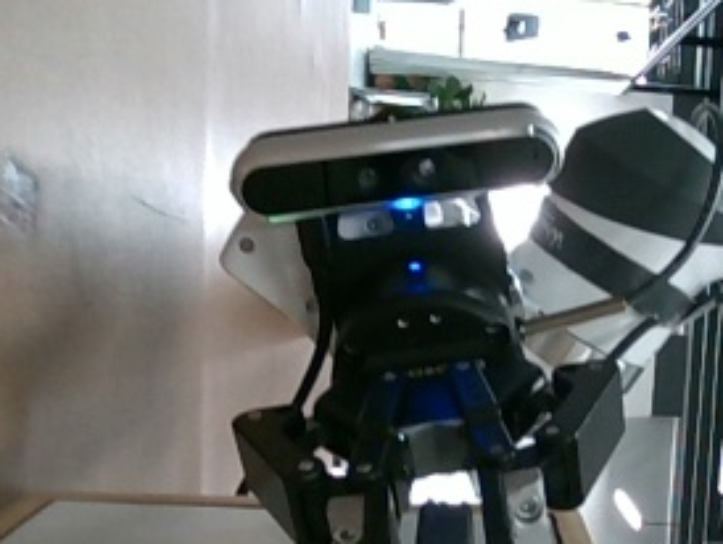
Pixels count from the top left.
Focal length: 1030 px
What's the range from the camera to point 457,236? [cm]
34.0 centimetres
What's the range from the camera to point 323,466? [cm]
31.8 centimetres
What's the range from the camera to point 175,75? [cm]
60.4 centimetres
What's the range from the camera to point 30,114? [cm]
40.8 centimetres
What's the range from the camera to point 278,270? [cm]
36.6 centimetres
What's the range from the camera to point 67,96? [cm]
44.3 centimetres
